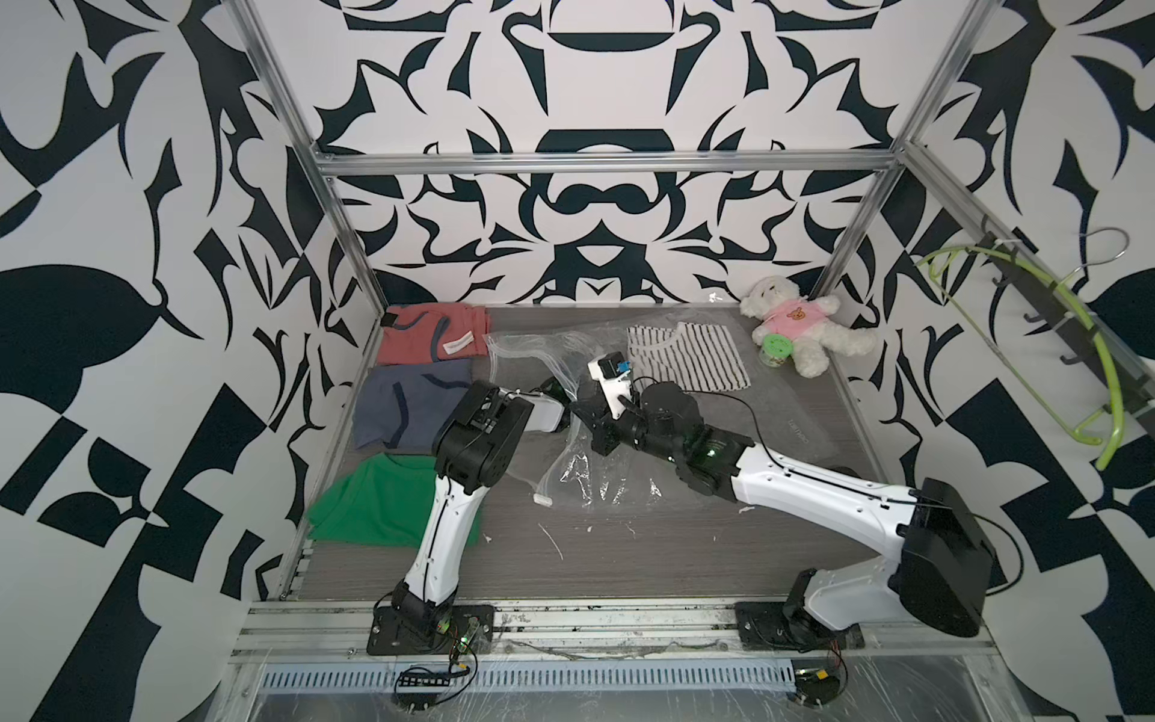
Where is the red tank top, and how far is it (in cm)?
(439, 332), 111.7 cm
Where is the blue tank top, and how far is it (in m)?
(399, 407), 0.998 m
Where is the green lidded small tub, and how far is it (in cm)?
(775, 351), 107.6 cm
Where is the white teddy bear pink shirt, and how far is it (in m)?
(810, 328), 1.077 m
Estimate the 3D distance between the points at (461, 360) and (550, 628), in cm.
60.2
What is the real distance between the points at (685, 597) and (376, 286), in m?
1.015
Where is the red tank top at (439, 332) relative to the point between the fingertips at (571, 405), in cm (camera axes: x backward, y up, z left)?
-36.8, 13.7, 33.0
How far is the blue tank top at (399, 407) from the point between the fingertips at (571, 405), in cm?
45.7
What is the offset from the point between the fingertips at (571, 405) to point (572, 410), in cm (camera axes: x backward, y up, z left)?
0.5, -0.6, -0.2
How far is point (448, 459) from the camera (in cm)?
60.0
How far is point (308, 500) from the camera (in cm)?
94.2
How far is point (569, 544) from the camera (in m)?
0.846
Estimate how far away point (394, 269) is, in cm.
117.3
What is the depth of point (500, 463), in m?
0.604
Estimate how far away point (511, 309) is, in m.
1.224
